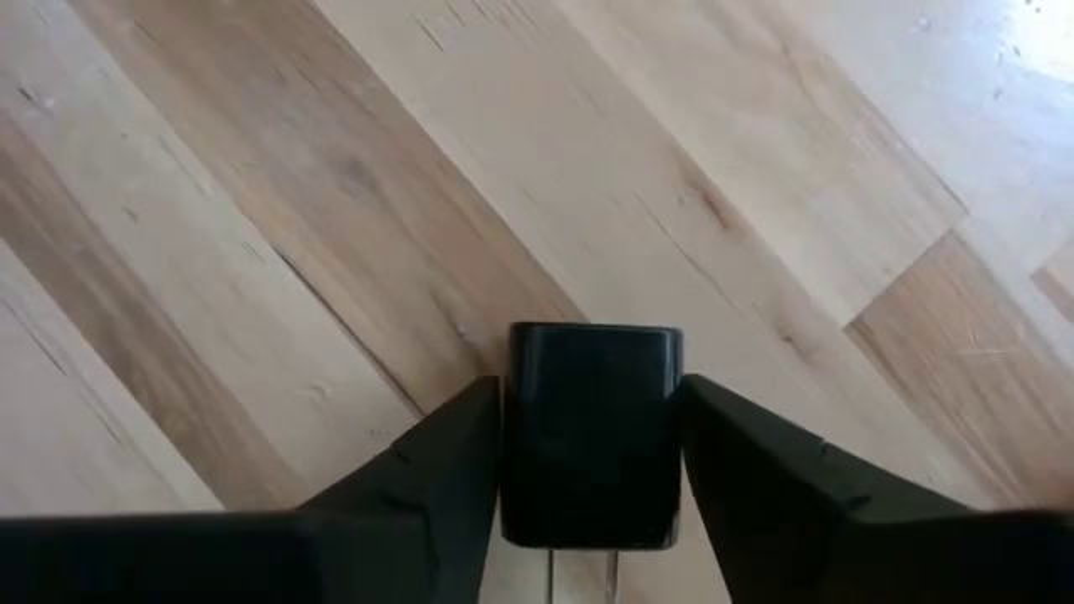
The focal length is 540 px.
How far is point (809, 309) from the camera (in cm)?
12.8
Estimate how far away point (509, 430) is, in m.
0.10
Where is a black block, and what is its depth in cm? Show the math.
Pixel: (591, 432)
Edge pixels: (589, 547), (595, 326)
Size in the image = √((595 − 589)² + (547 − 326)²) = 221 px
Physical size ≈ 3.9 cm
Distance from the camera = focal length × physical size / size in the image = 540 × 3.9 / 221 = 9.5 cm
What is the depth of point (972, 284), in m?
0.13
